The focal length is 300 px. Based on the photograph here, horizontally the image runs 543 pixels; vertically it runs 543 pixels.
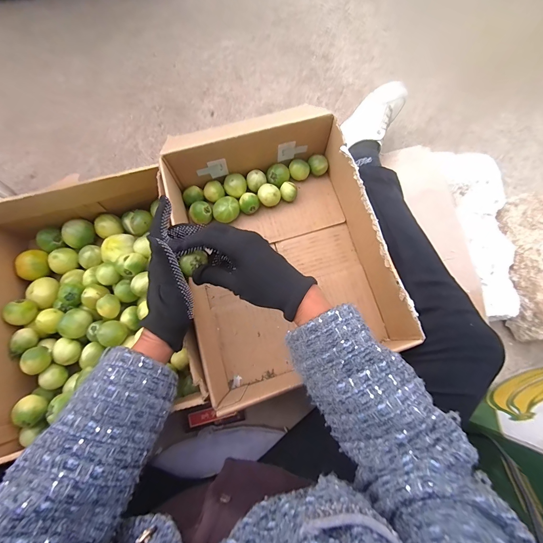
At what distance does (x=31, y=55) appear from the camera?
0.700m

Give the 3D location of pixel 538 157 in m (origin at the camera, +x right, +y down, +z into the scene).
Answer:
(0.610, -0.260, 0.652)

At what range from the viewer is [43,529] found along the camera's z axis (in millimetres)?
249

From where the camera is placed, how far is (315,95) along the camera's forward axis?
26.80 inches

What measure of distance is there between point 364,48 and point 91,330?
83.9 centimetres

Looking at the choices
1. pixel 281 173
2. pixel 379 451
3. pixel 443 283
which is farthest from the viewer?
pixel 281 173

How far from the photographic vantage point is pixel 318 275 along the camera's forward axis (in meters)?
0.495

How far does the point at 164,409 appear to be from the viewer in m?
0.323

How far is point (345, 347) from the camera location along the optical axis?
28.2cm

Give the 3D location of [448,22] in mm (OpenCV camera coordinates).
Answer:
(467, -655, 748)

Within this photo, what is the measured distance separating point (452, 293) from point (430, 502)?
0.836 feet

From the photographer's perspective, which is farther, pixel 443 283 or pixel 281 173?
pixel 281 173

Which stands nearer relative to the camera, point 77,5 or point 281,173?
point 281,173

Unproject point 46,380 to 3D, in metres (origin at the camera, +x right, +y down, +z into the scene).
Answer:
(-0.303, 0.146, 0.420)

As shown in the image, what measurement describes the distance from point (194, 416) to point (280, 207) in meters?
0.379

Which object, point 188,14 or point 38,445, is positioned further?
point 188,14

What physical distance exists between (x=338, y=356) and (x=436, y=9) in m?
0.976

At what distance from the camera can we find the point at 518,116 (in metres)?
0.675

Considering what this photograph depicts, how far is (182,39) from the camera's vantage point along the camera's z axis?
2.309 ft

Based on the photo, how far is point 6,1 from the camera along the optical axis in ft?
2.351

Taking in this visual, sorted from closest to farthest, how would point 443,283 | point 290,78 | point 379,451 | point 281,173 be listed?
point 379,451
point 443,283
point 281,173
point 290,78

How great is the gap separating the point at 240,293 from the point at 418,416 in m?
0.199

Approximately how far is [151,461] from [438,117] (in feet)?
2.961
